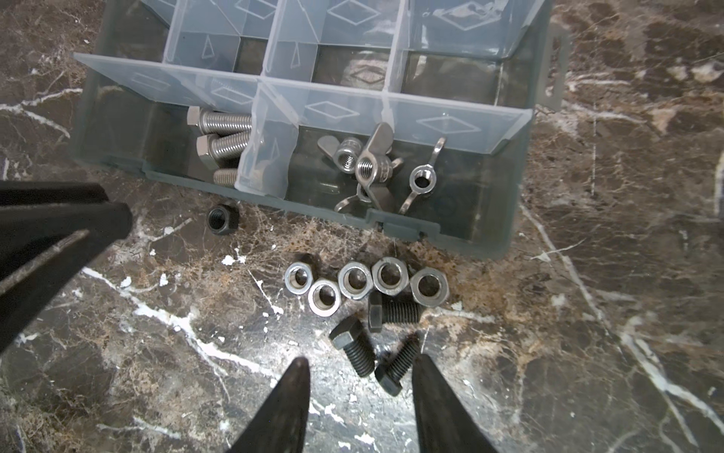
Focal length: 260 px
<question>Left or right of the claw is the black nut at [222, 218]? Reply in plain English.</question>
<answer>To center on the black nut at [222, 218], the arm must translate left.</answer>
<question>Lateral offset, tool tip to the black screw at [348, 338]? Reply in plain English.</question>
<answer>To line the gripper up with the black screw at [348, 338], it needs to move 0.007 meters left.</answer>
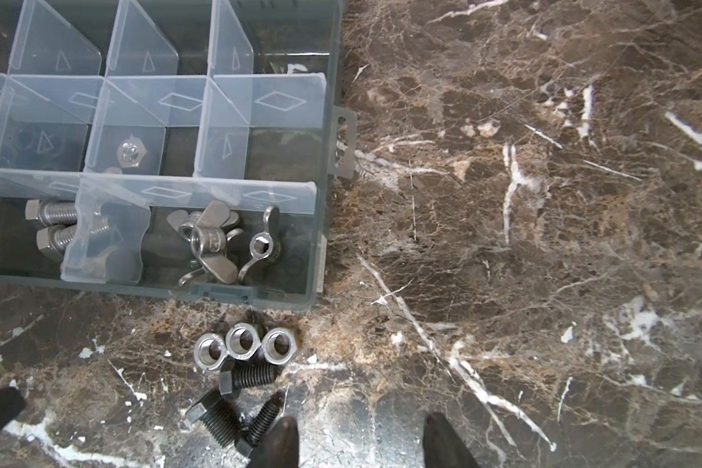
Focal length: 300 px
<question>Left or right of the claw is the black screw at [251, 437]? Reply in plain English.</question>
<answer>To center on the black screw at [251, 437], the arm must translate left.</answer>
